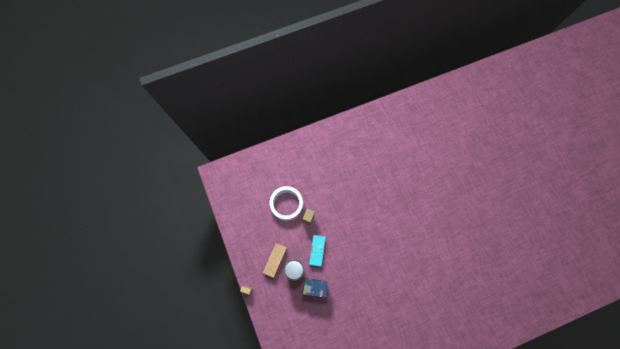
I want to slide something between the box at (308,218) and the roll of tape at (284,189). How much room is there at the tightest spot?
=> 1.6 cm
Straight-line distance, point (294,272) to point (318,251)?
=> 13.4 cm
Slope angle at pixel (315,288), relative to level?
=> 0°
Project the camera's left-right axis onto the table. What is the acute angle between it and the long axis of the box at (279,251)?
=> 67°
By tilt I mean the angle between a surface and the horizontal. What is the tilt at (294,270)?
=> 0°
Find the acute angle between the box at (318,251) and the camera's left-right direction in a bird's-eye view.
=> 82°
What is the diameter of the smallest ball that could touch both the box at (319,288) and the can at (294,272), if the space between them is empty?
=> 1.1 cm
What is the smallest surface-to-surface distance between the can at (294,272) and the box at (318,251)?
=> 1.7 cm
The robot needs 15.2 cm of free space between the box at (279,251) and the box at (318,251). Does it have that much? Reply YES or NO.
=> NO
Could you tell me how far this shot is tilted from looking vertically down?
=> 13°
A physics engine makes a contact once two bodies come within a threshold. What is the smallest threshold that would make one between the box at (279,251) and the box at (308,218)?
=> 8.8 cm
